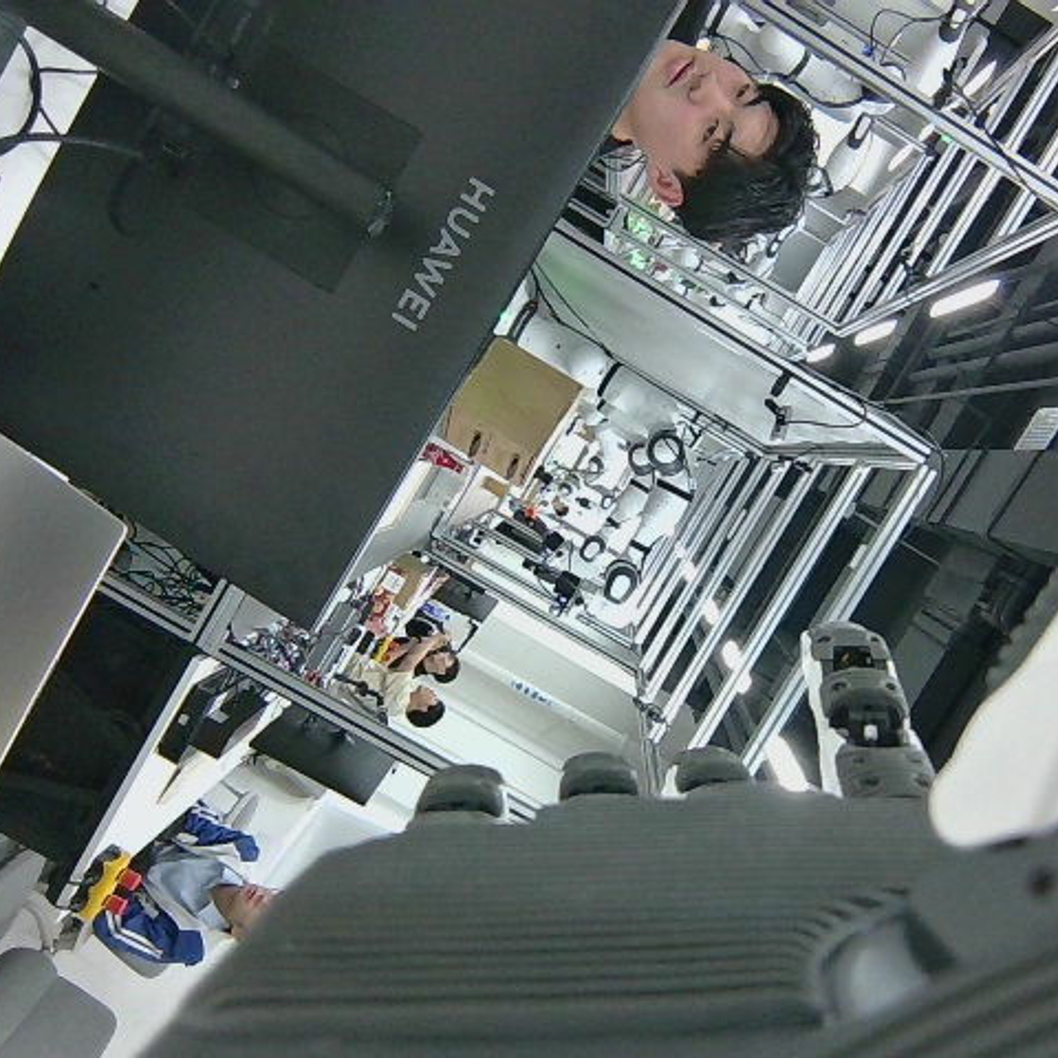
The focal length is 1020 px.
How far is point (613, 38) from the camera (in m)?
0.665
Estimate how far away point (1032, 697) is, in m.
0.101
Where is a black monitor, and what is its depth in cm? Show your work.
Location: (267, 287)
Edges: (103, 87), (495, 317)
Span in the image = √((495 − 103)² + (317 − 87)²) = 454 px
True span ≈ 31.5 cm
Depth = focal length × true span / span in the image = 1020 × 31.5 / 454 = 70.8 cm
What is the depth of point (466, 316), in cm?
67.6
